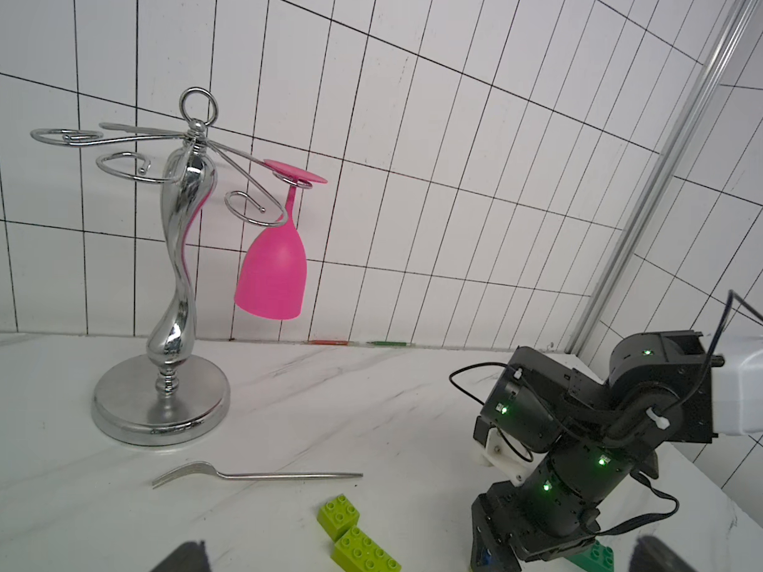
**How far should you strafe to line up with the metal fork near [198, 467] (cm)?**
22.7 left

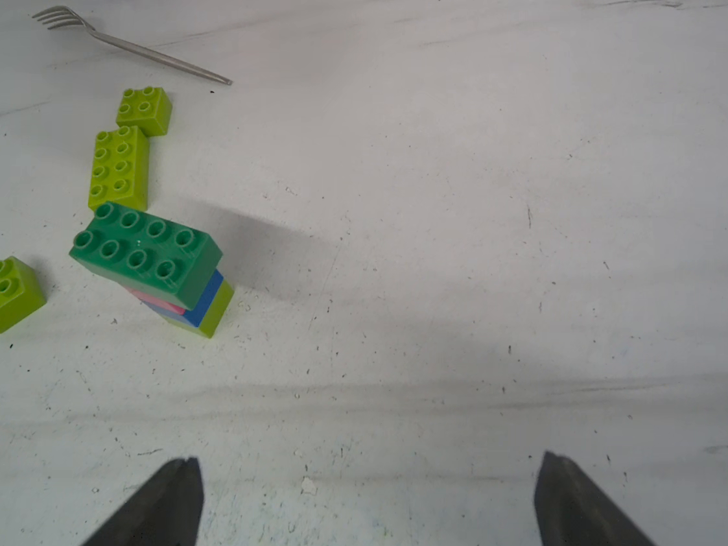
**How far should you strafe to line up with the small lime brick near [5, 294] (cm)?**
22.4 left

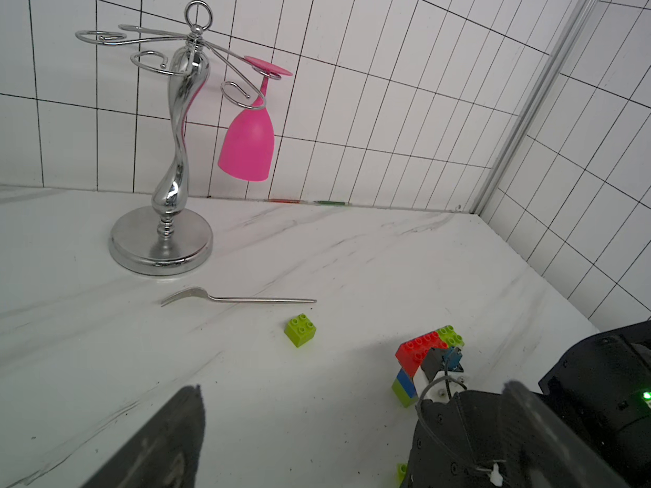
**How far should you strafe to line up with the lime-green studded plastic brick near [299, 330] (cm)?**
6.0 left

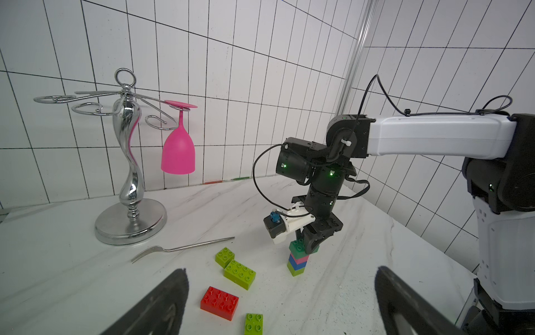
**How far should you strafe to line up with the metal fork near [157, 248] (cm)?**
27.4 left

